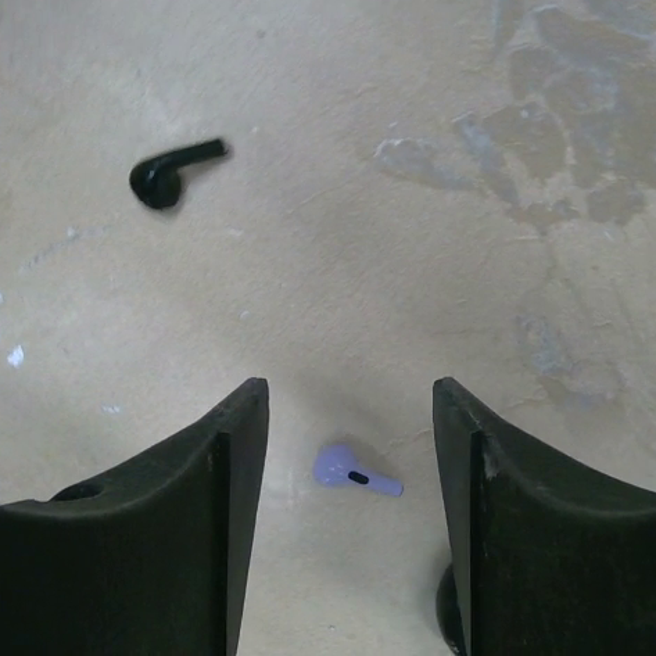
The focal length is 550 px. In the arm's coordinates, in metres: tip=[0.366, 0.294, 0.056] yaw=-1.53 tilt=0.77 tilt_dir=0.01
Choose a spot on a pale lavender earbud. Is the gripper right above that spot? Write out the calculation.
Pale lavender earbud: pixel (337, 468)
Where the gripper would land: (348, 361)
Gap right in the image ~ -0.005 m
Gap up in the image ~ -0.039 m
Image right, in the arm's axes = (cos(yaw), sin(yaw)) = (cos(-1.53), sin(-1.53)) = (0.041, -0.999)
Image up, in the arm's axes = (-sin(yaw), cos(yaw)) = (0.999, 0.041)
Move = gap right * image right + gap up * image up = -0.005 * (0.041, -0.999) + (-0.039) * (0.999, 0.041) = (-0.039, 0.003) m
New position = tip + move = (0.366, 0.294) + (-0.039, 0.003) = (0.327, 0.297) m
Distance to move = sqrt((-0.039)**2 + 0.003**2) = 0.039 m
Lined up (within 0.02 m)? 0.039 >= 0.02, so no
